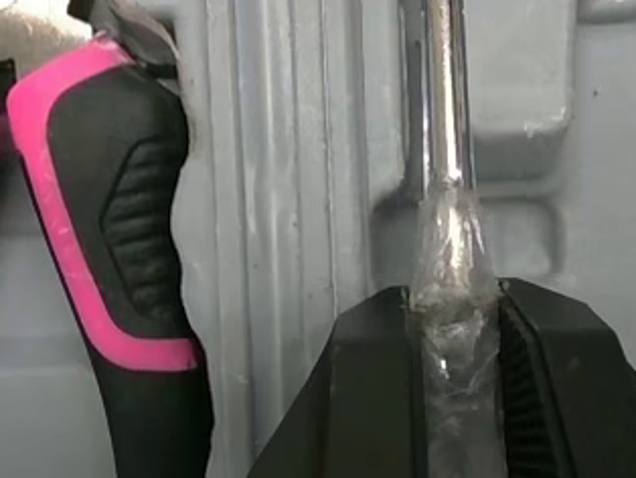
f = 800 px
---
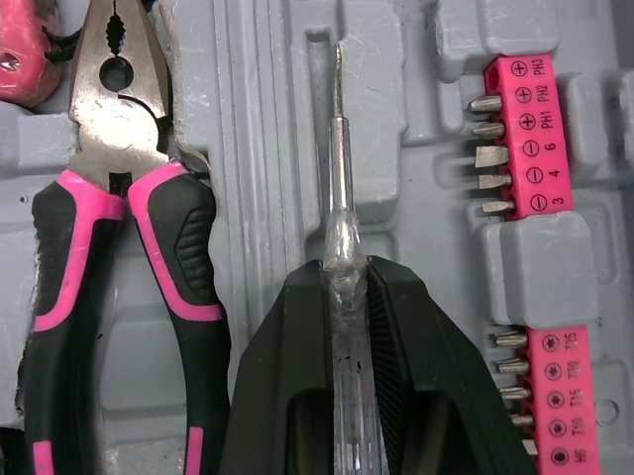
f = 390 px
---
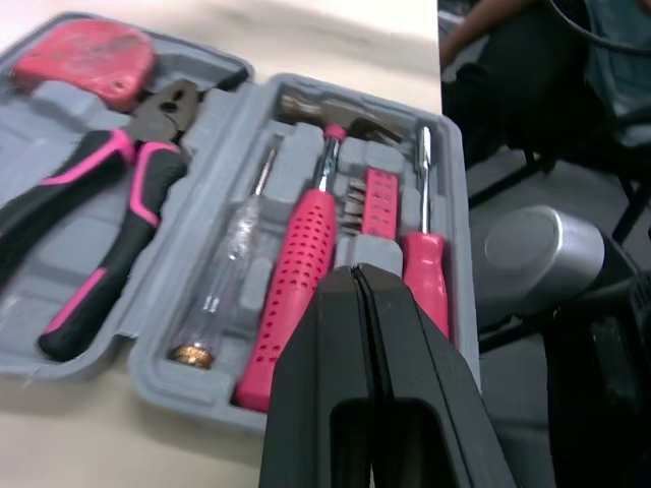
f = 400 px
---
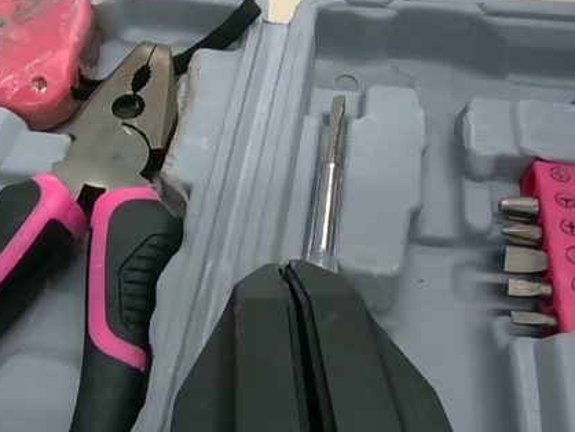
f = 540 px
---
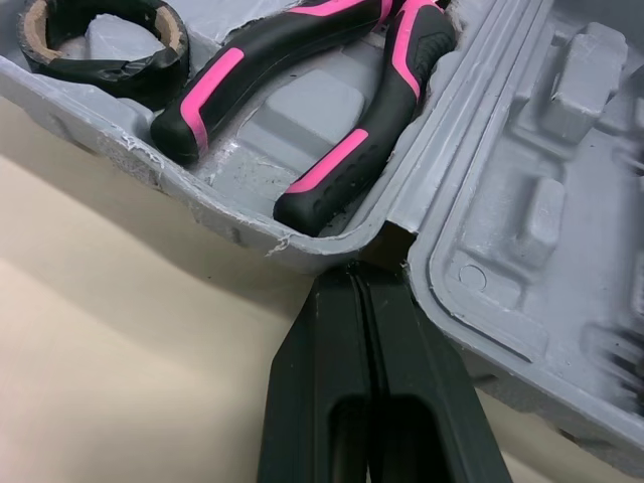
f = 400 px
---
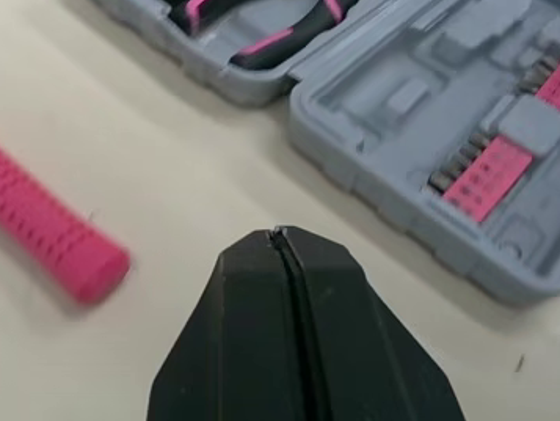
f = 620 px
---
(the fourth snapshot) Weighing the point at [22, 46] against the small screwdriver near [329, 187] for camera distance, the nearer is the small screwdriver near [329, 187].
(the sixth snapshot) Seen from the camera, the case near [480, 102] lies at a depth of two hundred sixty-four millimetres.
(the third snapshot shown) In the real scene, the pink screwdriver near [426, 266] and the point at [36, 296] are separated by one hundred fifty-one millimetres, point to point.
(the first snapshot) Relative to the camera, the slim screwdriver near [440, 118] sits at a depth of one hundred four millimetres.
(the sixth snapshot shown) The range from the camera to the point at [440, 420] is sixty-three millimetres.
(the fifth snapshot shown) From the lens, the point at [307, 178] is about ninety-one millimetres away.
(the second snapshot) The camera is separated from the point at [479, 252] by one hundred thirteen millimetres.
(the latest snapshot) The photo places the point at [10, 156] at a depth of one hundred ninety-seven millimetres.
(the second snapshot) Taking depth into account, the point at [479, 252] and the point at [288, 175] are sixty millimetres apart.
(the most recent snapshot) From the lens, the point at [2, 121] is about two hundred eighteen millimetres away.
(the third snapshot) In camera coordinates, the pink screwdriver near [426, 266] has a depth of one hundred seventy-six millimetres.
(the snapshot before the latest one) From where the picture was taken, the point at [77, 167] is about ninety-nine millimetres away.
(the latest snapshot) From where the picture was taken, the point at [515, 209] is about two hundred thirty millimetres away.
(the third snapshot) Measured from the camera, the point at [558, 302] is three hundred ten millimetres away.
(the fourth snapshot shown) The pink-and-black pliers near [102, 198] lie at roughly one hundred twenty-eight millimetres from the camera.
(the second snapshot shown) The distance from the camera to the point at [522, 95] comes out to one hundred nine millimetres.
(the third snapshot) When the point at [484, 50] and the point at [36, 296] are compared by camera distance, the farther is the point at [484, 50].
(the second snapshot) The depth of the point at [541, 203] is one hundred eight millimetres.
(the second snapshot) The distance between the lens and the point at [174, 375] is one hundred twelve millimetres.
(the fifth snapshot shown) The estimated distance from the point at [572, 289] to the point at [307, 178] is seventy-six millimetres.
